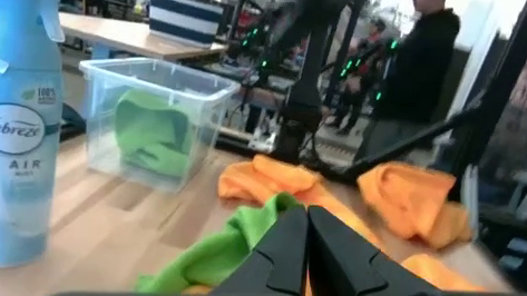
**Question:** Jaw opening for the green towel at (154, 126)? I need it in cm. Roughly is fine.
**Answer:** It's about 11 cm across.

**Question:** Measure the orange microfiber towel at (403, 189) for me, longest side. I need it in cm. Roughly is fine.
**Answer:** About 20 cm.

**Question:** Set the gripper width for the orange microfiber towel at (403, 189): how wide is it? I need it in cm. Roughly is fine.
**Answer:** Close to 13 cm.

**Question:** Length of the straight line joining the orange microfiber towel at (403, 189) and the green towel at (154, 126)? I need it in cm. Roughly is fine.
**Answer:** ~41 cm

